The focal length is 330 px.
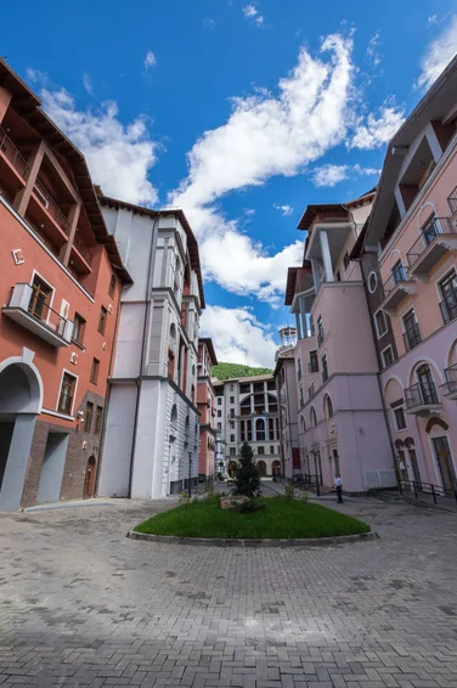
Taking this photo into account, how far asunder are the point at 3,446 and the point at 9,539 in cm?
1013

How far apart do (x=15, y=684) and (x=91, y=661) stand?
70cm

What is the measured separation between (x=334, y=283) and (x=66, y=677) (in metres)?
26.8

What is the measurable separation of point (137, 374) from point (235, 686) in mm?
21271

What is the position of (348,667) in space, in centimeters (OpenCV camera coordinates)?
(123, 331, 340)

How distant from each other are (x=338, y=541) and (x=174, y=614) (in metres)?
5.71

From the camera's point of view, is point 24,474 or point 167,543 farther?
point 24,474

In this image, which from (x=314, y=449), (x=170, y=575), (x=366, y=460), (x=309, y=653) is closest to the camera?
(x=309, y=653)

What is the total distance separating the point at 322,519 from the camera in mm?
10424

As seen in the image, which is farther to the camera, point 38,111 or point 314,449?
point 314,449

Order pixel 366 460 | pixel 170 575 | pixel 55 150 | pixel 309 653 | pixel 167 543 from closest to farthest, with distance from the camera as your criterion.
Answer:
pixel 309 653 < pixel 170 575 < pixel 167 543 < pixel 55 150 < pixel 366 460

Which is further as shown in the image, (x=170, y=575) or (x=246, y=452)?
(x=246, y=452)

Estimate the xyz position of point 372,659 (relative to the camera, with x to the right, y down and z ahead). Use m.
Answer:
(1.53, 3.35, 3.53)

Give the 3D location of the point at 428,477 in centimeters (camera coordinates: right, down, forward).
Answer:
(1089, 725, 1802)

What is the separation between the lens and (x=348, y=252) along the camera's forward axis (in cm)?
3003

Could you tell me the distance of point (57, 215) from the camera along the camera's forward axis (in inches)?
781

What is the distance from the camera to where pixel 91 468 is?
20.7 m

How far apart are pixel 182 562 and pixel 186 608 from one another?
8.46 ft

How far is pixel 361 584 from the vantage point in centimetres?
580

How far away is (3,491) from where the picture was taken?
1429cm

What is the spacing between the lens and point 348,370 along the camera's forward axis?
961 inches

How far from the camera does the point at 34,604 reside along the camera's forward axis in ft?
16.3

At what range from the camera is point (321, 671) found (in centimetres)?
337
